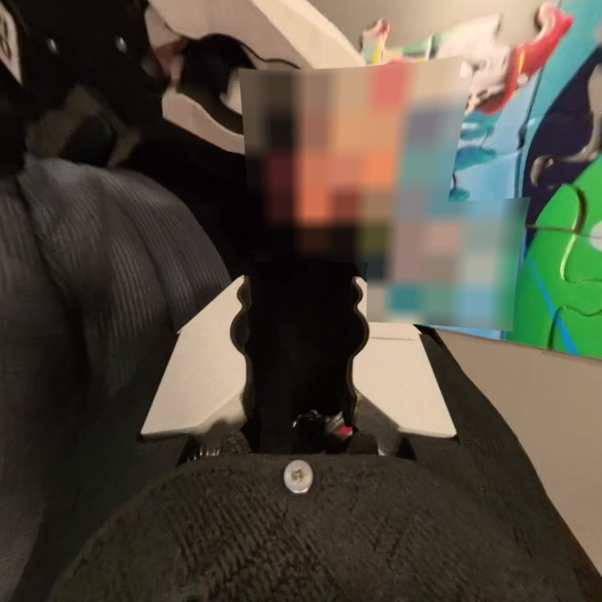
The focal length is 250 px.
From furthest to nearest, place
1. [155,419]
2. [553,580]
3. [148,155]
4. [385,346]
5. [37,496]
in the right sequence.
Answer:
[148,155] > [37,496] > [385,346] > [155,419] > [553,580]

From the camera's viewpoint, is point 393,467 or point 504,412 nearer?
point 393,467

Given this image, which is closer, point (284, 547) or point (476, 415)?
point (284, 547)

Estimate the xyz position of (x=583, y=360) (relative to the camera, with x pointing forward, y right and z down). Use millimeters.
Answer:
(95, 106, 22)

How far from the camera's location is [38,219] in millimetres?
149

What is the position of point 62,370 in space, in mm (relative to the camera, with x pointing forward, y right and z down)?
(132, -125, 36)

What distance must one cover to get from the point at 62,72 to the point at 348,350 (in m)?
0.257

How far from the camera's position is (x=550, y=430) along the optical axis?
0.098 m

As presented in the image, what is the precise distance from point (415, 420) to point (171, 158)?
336 mm

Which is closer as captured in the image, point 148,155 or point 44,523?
point 44,523

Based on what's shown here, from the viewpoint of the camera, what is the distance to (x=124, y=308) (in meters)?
0.163

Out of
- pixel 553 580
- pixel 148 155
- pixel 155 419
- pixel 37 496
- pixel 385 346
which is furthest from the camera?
pixel 148 155

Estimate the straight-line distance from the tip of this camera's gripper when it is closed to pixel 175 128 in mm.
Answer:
130

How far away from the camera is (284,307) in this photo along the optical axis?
230 millimetres

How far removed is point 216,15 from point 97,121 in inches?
14.76

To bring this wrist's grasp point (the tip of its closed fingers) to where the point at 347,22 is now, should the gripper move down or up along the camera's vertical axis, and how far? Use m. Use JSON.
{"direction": "up", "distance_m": 0.132}

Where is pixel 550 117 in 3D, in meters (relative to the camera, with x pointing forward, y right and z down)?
(0.099, 0.098, -0.072)

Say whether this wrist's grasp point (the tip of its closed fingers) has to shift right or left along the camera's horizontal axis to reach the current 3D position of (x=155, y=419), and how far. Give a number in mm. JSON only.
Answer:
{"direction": "left", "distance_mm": 37}

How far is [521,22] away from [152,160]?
0.319m

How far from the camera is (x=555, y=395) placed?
9.8 centimetres

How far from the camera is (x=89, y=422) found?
0.139m

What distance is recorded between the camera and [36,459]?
11.9cm

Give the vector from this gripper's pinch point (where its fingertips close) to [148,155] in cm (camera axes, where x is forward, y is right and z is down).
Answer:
(13.6, -17.4, -15.3)

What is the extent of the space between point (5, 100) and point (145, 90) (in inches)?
2.53

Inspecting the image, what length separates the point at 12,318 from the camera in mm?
123

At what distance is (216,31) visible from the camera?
0.109 meters

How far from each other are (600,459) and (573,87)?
14.0cm
